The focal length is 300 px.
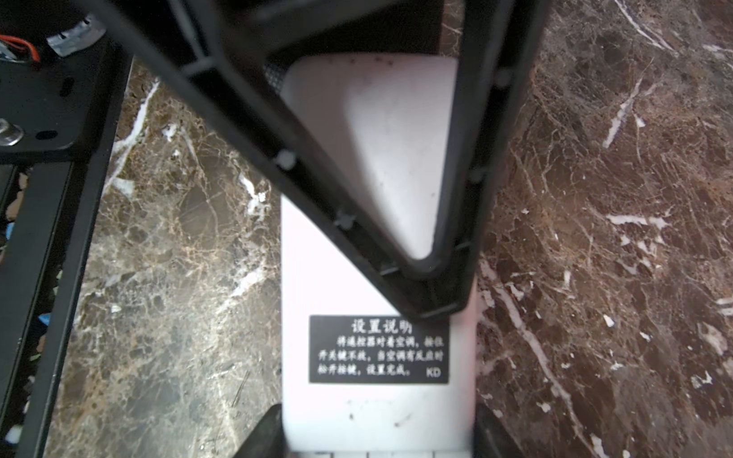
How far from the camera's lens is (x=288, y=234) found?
0.265 feet

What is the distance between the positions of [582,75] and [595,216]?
121 millimetres

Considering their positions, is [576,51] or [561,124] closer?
[561,124]

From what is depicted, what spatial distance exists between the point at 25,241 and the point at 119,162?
0.059m

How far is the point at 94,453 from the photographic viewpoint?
12.6cm

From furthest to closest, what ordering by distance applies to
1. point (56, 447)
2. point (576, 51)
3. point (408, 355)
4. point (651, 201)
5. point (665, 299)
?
point (576, 51)
point (651, 201)
point (665, 299)
point (56, 447)
point (408, 355)

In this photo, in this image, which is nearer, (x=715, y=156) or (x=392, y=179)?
(x=392, y=179)

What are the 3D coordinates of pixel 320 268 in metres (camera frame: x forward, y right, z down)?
(0.079, -0.012, 0.010)

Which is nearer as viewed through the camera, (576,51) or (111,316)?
(111,316)

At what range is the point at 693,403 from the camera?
143mm

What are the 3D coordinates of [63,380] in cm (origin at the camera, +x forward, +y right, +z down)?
(13.8, -13.9, 6.5)

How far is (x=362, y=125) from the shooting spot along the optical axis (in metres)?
0.081

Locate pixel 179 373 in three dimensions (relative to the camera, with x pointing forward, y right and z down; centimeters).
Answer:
(14.0, -8.8, 6.4)

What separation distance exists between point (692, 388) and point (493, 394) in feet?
0.350

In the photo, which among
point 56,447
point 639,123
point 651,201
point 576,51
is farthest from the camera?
point 576,51

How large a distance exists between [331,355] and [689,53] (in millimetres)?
376

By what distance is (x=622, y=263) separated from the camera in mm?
174

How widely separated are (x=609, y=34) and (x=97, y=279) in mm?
404

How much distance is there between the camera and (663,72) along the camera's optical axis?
9.70 inches

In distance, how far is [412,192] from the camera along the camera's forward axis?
0.261 feet

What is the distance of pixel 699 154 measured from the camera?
21.2 centimetres

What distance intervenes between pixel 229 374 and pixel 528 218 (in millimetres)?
183

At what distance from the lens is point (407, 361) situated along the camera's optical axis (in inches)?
3.05
